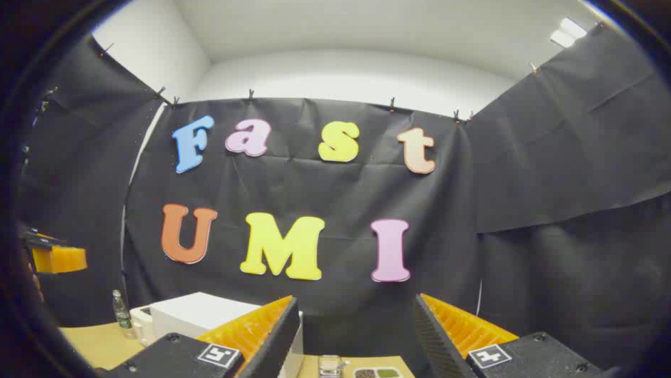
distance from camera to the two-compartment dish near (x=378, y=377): 19.5 inches
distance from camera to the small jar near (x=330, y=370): 20.9 inches
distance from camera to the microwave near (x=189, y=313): 19.3 inches
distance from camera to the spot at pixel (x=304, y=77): 71.2 inches
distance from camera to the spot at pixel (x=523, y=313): 19.5 inches
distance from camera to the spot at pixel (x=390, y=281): 34.8 inches
